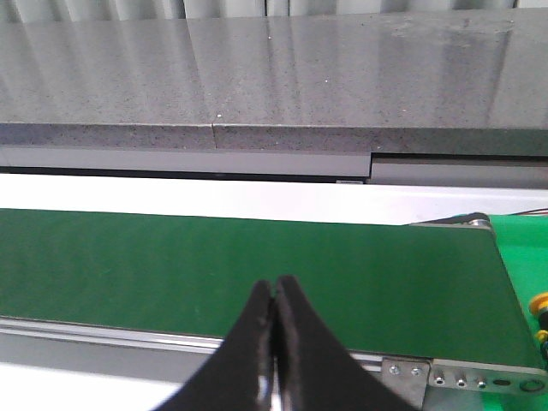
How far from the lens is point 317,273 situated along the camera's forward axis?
15.12 inches

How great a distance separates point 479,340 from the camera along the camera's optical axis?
31.8cm

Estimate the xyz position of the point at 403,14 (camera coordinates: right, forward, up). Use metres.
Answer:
(0.321, 1.029, 0.437)

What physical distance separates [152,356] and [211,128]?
1.029 ft

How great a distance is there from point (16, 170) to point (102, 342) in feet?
1.580

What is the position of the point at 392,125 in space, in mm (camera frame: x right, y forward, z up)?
(159, 556, 92)

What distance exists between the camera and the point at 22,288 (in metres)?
0.395

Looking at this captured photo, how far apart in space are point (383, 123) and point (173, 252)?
12.68 inches

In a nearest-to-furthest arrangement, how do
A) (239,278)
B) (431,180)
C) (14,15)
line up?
(239,278), (431,180), (14,15)

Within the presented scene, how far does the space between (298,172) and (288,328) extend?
550 mm

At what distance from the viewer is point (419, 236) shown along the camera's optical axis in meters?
0.414

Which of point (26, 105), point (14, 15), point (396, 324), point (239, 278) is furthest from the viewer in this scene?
point (14, 15)

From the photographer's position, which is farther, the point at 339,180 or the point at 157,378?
the point at 339,180

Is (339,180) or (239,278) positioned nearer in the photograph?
(239,278)

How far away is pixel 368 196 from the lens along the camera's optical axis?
0.592 metres

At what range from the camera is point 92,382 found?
0.391 metres

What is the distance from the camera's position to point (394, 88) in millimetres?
656

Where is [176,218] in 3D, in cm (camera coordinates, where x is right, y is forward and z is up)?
(-10.4, 46.4, -2.5)

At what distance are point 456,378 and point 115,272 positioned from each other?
0.304 m

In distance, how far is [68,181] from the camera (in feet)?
2.214

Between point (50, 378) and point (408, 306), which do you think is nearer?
point (408, 306)

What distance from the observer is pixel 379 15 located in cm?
103.7

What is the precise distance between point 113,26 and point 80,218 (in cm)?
83.1
